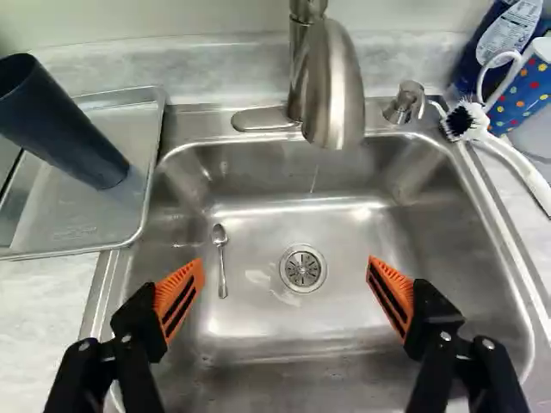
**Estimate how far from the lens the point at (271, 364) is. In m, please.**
I'd estimate 0.398 m.

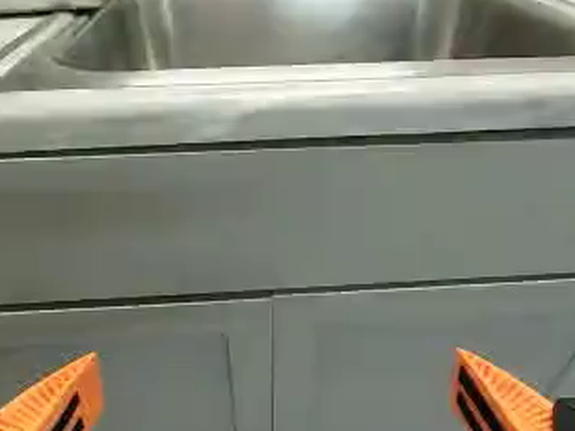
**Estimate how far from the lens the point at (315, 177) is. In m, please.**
I'd estimate 0.365 m.

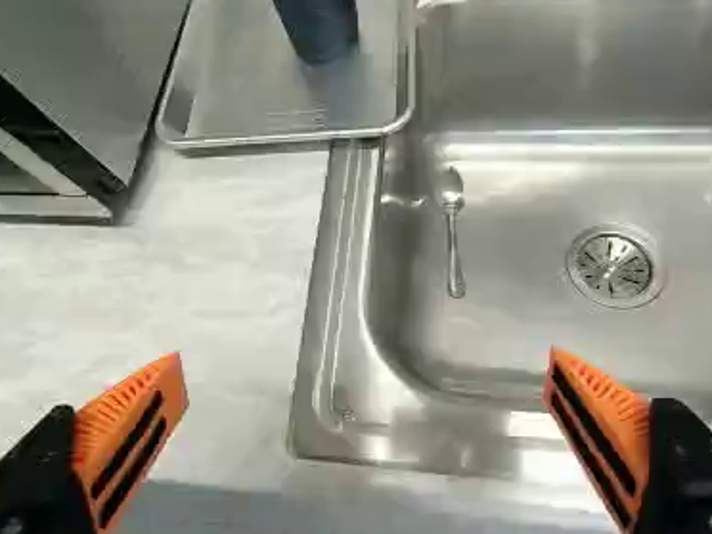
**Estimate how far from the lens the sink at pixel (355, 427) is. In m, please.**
I'd estimate 0.322 m.

